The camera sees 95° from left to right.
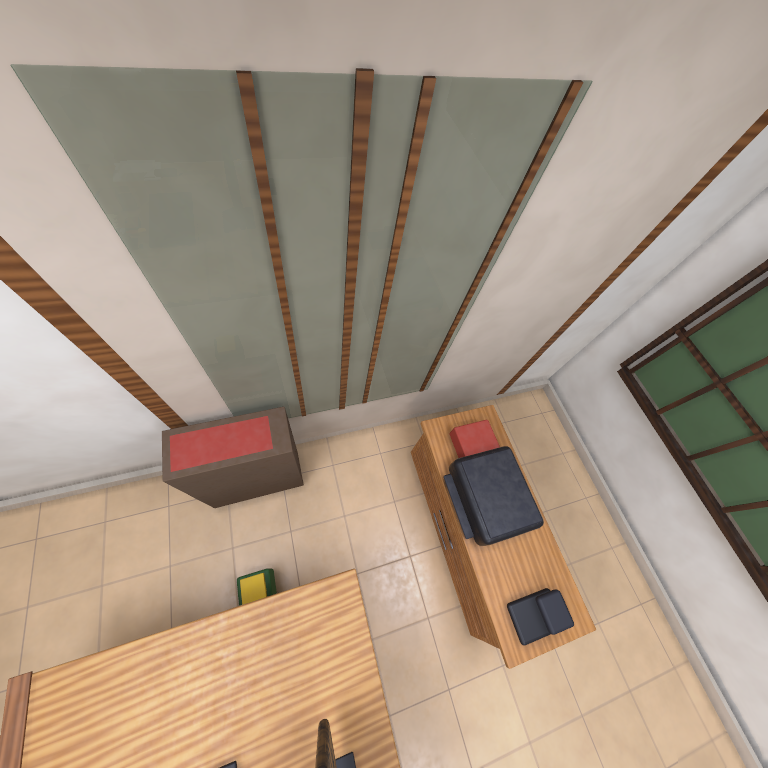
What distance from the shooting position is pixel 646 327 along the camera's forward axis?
240.1cm

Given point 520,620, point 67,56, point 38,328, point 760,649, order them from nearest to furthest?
point 67,56 < point 38,328 < point 520,620 < point 760,649

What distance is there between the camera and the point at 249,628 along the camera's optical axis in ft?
5.415

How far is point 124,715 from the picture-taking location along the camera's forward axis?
1.460m

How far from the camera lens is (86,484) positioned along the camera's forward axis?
2428 mm

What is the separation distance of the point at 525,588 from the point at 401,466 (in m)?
1.216

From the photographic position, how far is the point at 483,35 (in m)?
0.792

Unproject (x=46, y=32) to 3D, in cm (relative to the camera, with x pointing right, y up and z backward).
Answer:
(-58.9, 61.4, -61.1)

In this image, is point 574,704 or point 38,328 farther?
point 574,704

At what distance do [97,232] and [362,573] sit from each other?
2421mm

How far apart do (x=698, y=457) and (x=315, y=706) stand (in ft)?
8.248

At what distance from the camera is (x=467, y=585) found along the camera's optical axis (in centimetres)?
225.8

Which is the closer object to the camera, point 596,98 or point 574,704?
point 596,98

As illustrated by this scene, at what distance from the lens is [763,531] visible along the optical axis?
191.7 cm

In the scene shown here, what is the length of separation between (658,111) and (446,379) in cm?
169.4

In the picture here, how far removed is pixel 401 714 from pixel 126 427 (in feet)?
7.840

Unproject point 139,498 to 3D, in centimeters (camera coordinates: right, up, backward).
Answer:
(-176.1, -82.5, -252.1)

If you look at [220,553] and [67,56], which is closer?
[67,56]

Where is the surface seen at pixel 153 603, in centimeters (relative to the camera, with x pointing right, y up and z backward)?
(-148.3, -141.3, -225.2)

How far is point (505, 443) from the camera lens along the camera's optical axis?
2.382 metres

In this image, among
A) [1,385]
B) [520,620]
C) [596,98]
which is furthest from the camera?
[520,620]

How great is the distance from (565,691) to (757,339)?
2.437 meters

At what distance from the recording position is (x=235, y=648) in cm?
160.9
